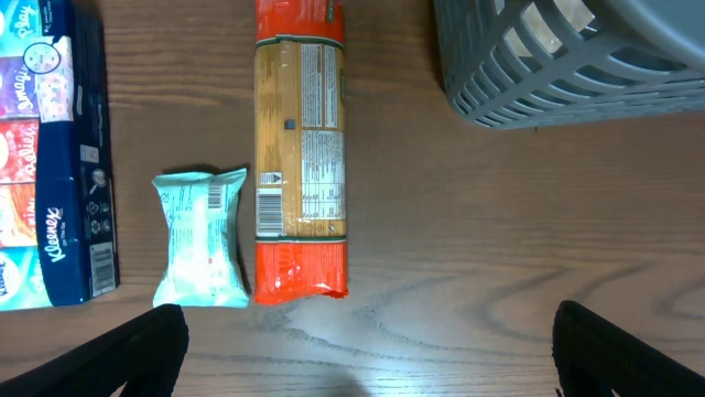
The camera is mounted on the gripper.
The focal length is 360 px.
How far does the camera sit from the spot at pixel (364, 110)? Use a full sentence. Measured from the camera, the spot at pixel (364, 110) is 0.356m away.
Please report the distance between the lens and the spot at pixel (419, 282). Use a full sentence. From where the picture was taken, the spot at pixel (419, 282) is about 0.356m away.
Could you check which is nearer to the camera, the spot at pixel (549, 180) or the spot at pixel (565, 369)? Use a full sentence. Depth-wise, of the spot at pixel (549, 180) and the spot at pixel (565, 369), the nearer is the spot at pixel (565, 369).
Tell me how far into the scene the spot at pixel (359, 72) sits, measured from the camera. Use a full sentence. The distance between the lens and the spot at pixel (359, 72) is 0.356m.
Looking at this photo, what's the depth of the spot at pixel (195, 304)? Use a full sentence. In camera coordinates, the spot at pixel (195, 304) has a depth of 0.329m.
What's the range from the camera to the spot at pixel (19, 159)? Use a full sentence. The camera is separated from the spot at pixel (19, 159) by 0.292m.
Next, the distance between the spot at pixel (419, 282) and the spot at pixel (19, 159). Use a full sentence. Going straight from the spot at pixel (419, 282) to the spot at pixel (19, 159) covers 0.365m.
